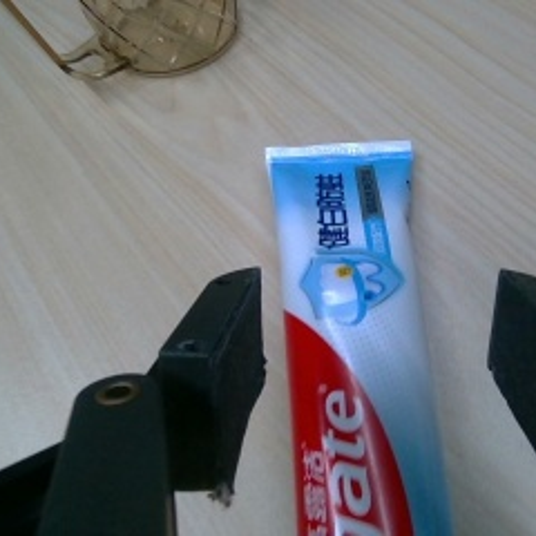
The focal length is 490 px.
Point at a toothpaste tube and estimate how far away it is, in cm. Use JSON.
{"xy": [367, 452], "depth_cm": 12.5}
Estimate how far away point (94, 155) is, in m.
0.22
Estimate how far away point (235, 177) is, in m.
0.21
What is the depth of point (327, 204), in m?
0.17
